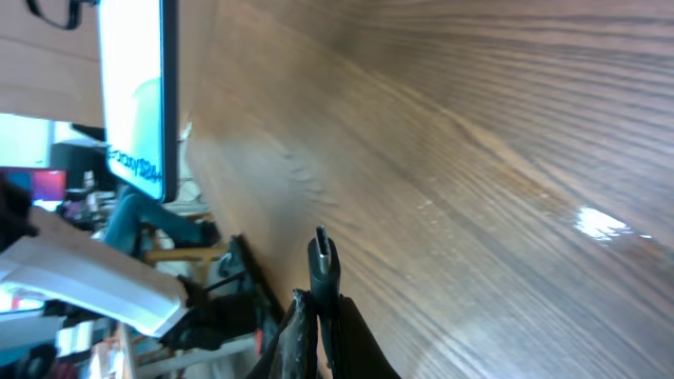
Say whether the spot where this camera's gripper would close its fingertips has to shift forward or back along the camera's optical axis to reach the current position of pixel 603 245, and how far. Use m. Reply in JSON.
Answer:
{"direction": "forward", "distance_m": 0.134}

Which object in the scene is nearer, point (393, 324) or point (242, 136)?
point (393, 324)

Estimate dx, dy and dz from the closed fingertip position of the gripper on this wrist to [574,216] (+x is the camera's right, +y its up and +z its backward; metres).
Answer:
(0.172, 0.014, -0.147)

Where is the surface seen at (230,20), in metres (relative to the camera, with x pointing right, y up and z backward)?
(-0.220, 0.353, -0.717)

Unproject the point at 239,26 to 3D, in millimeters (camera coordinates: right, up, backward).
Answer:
(-189, 322, -679)

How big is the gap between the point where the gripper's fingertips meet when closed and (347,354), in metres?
0.032

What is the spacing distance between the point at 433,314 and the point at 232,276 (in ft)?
1.109

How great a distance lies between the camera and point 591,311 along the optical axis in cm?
23.3

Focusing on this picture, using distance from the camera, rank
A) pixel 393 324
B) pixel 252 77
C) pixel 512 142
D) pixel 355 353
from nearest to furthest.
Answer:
pixel 355 353, pixel 512 142, pixel 393 324, pixel 252 77

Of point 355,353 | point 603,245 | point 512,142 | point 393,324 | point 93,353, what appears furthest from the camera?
point 93,353

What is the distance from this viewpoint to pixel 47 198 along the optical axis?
231.7cm

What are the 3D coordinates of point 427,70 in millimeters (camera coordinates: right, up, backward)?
(93, 118, -340)

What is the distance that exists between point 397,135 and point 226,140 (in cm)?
44.9

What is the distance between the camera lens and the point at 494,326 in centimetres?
28.3

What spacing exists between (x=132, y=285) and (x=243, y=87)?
41.3cm

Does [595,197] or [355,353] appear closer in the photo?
[355,353]

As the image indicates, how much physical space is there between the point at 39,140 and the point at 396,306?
3886mm

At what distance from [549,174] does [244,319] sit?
430mm

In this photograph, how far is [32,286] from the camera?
1.021ft

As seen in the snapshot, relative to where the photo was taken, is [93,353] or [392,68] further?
[93,353]

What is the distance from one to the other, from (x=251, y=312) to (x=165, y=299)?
0.139m

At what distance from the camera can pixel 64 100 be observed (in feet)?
2.345

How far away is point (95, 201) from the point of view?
240.3cm

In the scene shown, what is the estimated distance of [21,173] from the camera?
231.6 centimetres

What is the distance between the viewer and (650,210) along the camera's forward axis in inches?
8.34

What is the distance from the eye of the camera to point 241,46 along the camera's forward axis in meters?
0.668

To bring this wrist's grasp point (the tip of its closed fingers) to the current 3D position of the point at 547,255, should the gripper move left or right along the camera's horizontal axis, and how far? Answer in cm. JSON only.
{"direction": "right", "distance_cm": 16.0}
